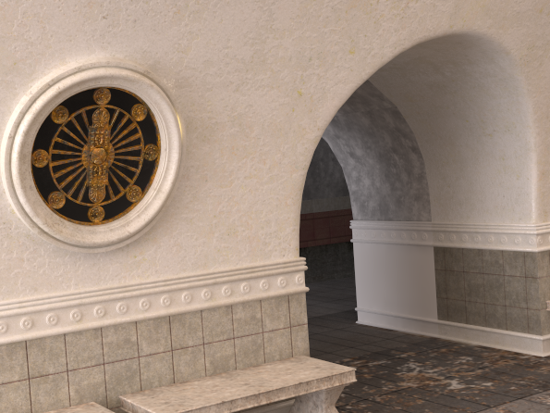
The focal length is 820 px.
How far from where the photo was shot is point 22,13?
14.5ft

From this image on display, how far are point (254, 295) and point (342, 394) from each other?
59.3 inches

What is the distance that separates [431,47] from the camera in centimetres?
701

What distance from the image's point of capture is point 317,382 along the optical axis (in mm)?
5494

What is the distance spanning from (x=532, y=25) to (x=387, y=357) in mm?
3345

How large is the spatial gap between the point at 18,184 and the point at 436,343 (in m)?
5.21

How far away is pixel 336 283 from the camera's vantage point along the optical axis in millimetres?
13227

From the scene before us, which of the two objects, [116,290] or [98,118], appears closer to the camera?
[98,118]

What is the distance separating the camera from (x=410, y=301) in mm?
9133

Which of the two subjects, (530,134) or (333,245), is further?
(333,245)

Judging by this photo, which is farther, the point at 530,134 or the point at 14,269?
the point at 530,134

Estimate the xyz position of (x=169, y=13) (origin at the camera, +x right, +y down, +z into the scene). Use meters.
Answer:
(-0.64, -1.16, 4.91)

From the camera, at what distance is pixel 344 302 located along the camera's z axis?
449 inches

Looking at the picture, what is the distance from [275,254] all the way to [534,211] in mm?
2945

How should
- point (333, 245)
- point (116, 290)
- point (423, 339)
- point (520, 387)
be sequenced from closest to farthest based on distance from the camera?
point (116, 290), point (520, 387), point (423, 339), point (333, 245)

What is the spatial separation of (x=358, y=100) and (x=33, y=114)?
473 cm

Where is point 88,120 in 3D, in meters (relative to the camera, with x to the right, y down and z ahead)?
(-1.26, -0.58, 5.47)

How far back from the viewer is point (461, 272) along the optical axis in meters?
8.50

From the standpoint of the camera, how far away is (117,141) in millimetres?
5555

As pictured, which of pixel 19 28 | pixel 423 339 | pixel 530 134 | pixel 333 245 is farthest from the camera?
pixel 333 245

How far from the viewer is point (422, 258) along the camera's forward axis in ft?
29.3

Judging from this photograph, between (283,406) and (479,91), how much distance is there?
3451 mm

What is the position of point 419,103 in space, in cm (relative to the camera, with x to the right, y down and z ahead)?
(143, -102, 825)
